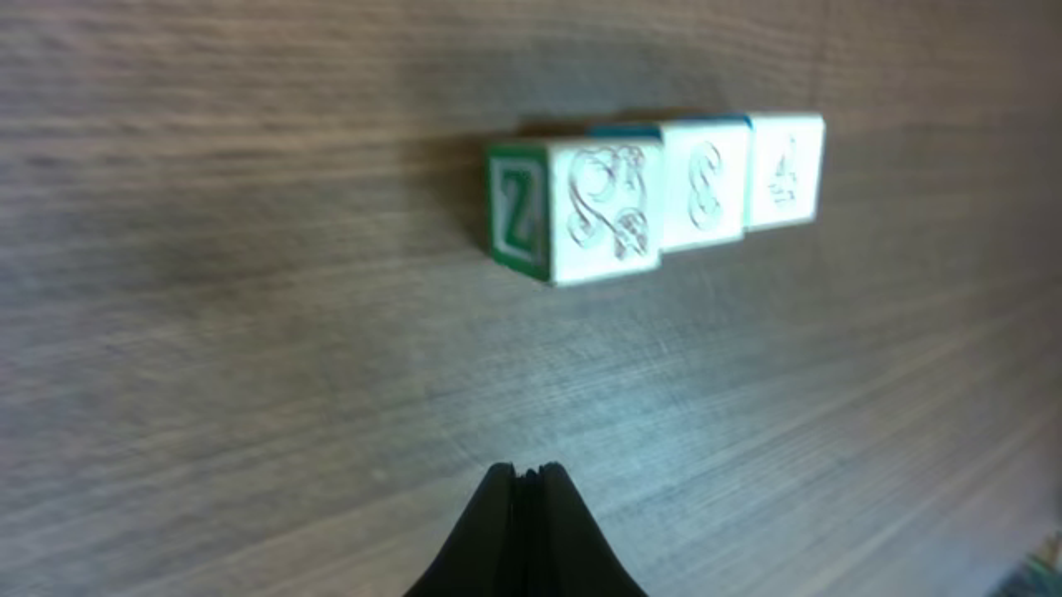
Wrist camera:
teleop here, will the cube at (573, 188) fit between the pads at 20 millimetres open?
no
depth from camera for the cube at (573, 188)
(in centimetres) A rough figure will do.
Approximately 11 centimetres.
